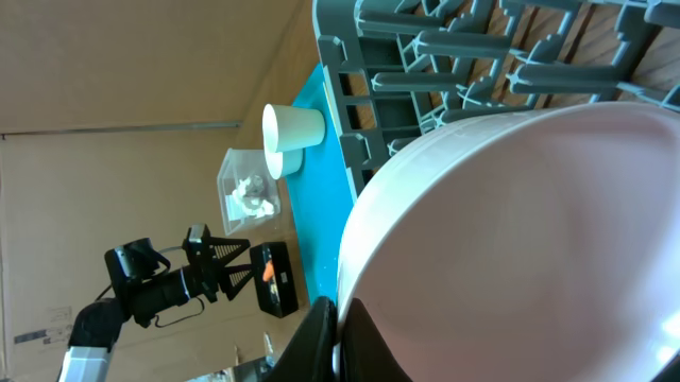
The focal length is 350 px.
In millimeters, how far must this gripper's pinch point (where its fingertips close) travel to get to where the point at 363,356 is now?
34

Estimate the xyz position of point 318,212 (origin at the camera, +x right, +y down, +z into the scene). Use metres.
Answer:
(-0.034, 0.042, 0.622)

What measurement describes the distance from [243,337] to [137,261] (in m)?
0.62

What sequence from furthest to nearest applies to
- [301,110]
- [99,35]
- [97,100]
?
[97,100] > [99,35] > [301,110]

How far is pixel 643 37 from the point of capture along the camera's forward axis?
0.576ft

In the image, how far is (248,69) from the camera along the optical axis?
2.592ft

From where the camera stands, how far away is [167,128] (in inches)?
40.53

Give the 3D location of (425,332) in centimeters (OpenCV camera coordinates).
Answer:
(3.4, 5.5, 13.1)

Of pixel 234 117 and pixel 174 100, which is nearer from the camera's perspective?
pixel 174 100

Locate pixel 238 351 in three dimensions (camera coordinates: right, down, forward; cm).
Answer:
(-30.4, 50.2, 106.0)

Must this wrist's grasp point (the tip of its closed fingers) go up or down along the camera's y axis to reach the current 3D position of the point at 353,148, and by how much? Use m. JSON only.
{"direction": "up", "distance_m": 0.071}

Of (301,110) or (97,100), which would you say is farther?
(97,100)

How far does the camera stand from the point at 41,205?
0.89m

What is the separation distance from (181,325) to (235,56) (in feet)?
2.48

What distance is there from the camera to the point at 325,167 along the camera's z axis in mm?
570

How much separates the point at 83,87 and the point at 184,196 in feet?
1.33

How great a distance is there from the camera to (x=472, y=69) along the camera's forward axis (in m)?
0.28

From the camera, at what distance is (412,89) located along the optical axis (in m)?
0.27

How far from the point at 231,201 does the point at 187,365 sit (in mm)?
498

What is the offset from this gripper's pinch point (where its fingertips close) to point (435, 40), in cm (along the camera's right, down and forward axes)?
(5.9, -12.5, 11.3)

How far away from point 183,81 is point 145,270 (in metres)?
0.44

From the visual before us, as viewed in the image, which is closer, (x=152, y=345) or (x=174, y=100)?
(x=174, y=100)

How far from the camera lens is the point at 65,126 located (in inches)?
35.72

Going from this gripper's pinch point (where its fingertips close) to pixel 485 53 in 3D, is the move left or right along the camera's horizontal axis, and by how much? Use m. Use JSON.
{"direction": "right", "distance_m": 0.100}

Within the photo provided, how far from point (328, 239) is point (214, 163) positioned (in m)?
0.66

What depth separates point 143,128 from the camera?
1.00 m

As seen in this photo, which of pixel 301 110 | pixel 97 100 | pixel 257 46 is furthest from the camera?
pixel 97 100
